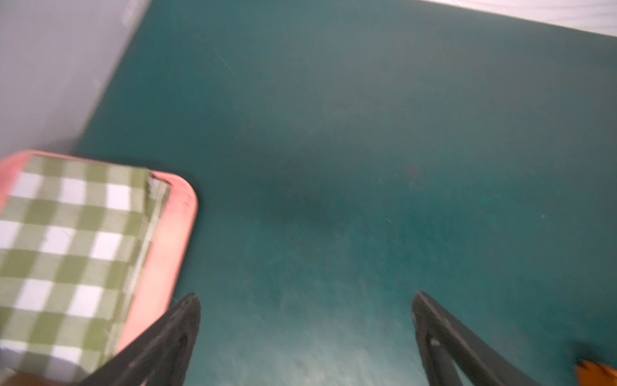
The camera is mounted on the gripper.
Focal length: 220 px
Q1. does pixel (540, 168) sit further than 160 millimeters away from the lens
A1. Yes

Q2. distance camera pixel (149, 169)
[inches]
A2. ~9.9 inches

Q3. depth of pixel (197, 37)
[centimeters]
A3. ~31.5 centimeters

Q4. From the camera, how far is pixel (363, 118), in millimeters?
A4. ~286 millimeters

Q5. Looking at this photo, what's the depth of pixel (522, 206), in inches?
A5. ~10.2 inches

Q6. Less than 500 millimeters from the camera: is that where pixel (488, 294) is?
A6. Yes

